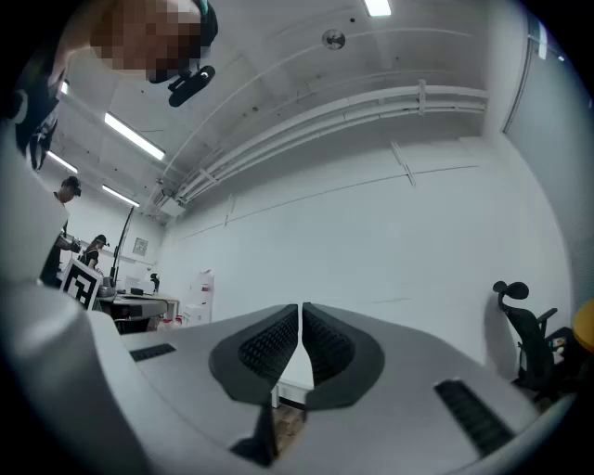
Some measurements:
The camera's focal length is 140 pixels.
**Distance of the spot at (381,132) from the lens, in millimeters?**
about 1399 mm

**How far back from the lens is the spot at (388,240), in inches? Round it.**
about 40 in

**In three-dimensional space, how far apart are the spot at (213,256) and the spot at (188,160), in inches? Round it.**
about 88 in

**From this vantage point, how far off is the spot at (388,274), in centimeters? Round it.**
about 93 cm

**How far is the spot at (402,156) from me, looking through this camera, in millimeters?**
about 1162 mm

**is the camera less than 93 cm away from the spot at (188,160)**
no

